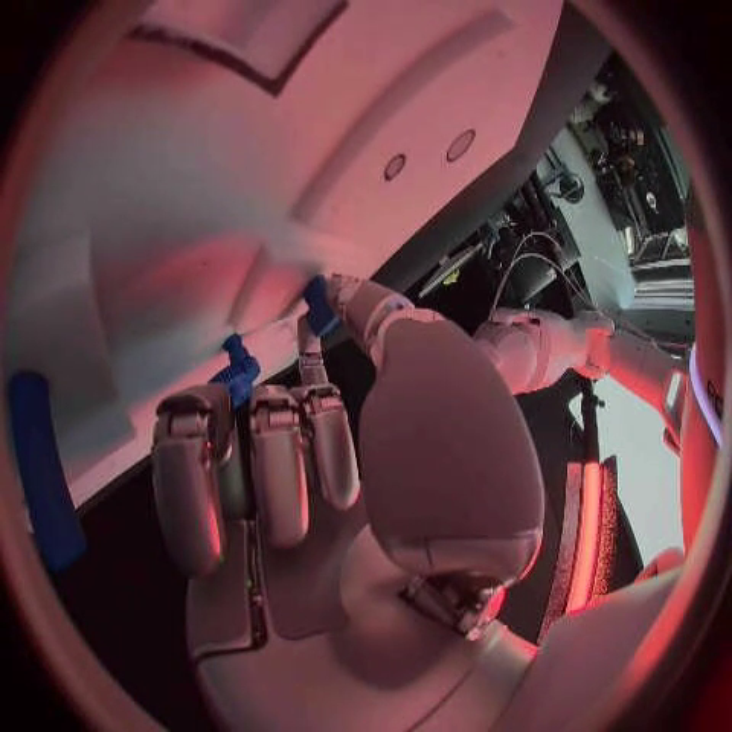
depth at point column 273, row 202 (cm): 6
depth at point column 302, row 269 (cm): 11
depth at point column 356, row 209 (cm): 9
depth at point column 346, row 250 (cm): 13
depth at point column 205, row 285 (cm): 7
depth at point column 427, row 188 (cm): 12
